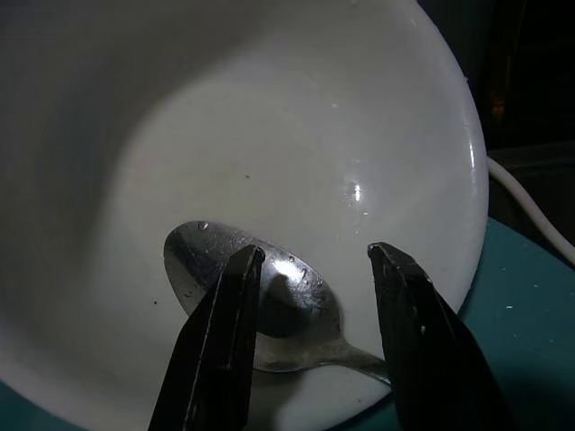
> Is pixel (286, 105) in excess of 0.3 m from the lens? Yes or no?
No
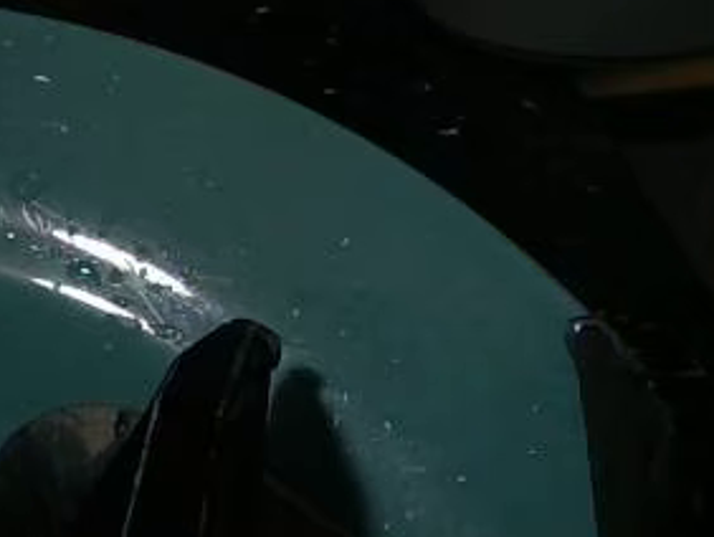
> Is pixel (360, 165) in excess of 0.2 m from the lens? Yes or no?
No
